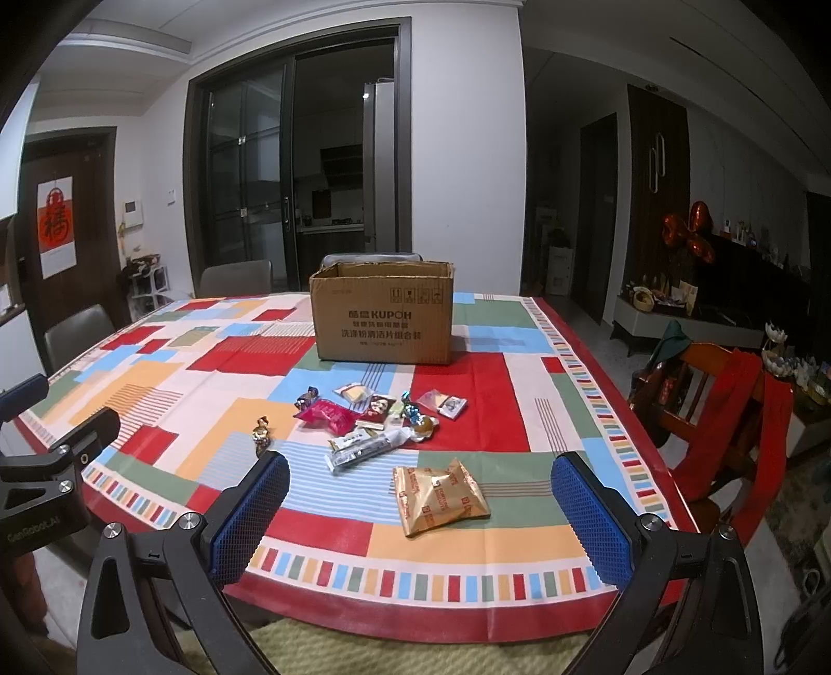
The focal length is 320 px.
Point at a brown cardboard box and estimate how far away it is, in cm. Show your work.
Pixel: (385, 312)
Opposite edges: (312, 312), (452, 312)
Size in pixels = 452 - 312 = 140 px
Actual size ≈ 23.1 cm
Distance = focal length * actual size / size in pixels = 320 * 23.1 / 140 = 52.8 cm
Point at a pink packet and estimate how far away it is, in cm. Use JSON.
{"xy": [338, 418], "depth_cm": 38.5}
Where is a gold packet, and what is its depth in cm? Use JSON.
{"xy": [434, 498], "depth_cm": 26.3}
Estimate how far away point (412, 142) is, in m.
1.381
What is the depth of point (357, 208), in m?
3.753
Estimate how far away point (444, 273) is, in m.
0.607
